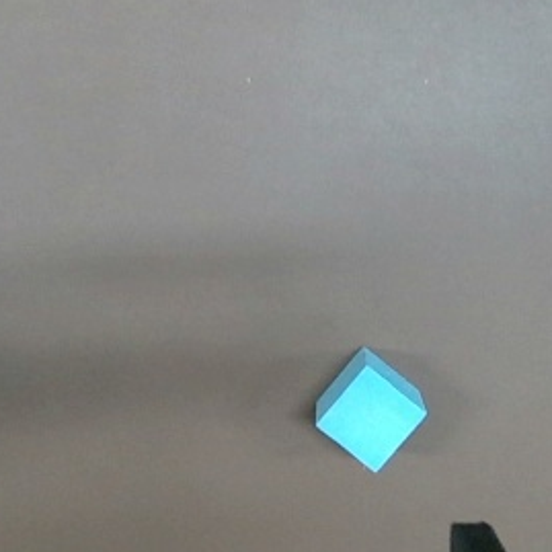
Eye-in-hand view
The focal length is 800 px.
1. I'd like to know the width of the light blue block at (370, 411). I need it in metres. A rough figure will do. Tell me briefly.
Somewhere near 0.07 m.
